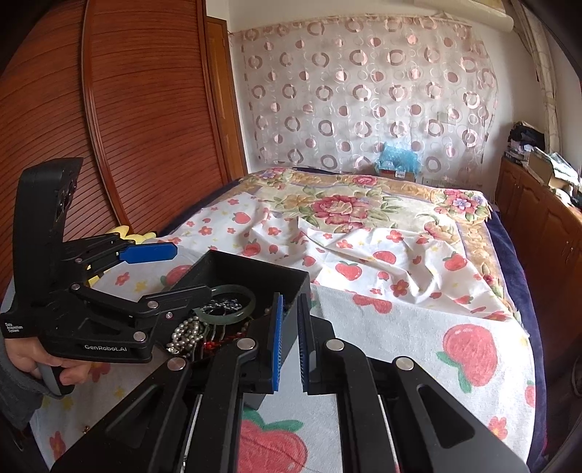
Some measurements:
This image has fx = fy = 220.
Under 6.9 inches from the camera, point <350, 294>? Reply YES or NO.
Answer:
NO
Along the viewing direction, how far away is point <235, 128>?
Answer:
78.4 inches
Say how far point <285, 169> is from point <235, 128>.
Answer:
42.0 inches
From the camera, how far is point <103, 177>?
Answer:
24.1 inches
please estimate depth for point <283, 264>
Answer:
22.9 inches
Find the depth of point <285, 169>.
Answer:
54.2 inches
